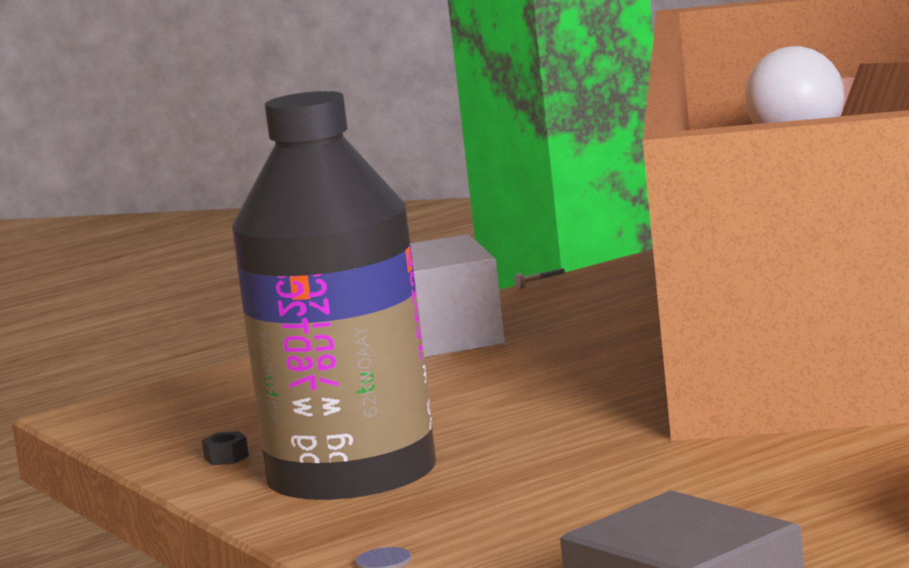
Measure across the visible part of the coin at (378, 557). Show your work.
True size ≈ 1.9 cm
Opposite edges: (357, 557), (410, 557)
Size in the image = 410 - 357 = 53 px
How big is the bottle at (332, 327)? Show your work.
True size ≈ 15.5 cm
Opposite edges: (302, 92), (355, 497)
Size in the image = sqrt((355 - 302)^2 + (497 - 92)^2) = 408 px
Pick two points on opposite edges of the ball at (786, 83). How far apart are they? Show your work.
True size ≈ 4.1 cm
Opposite edges: (745, 87), (841, 79)
Size in the image = sqrt((841 - 745)^2 + (87 - 79)^2) = 96 px
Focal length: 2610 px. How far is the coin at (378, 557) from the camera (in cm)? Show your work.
Distance from the camera = focal length * true size / size in the image = 2610 * 1.9 / 53 = 93.6 cm
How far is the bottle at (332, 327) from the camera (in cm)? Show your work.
Distance from the camera = focal length * true size / size in the image = 2610 * 15.5 / 408 = 99.2 cm
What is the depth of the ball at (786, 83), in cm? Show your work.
Distance from the camera = focal length * true size / size in the image = 2610 * 4.1 / 96 = 111.5 cm
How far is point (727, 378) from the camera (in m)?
1.008
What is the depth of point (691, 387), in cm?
101.0
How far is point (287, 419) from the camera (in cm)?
99.2
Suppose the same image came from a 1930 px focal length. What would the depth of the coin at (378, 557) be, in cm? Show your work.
Distance from the camera = focal length * true size / size in the image = 1930 * 1.9 / 53 = 69.2 cm
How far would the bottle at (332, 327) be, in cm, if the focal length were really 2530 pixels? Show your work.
Distance from the camera = focal length * true size / size in the image = 2530 * 15.5 / 408 = 96.1 cm
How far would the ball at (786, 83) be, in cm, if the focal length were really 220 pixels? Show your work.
Distance from the camera = focal length * true size / size in the image = 220 * 4.1 / 96 = 9.4 cm
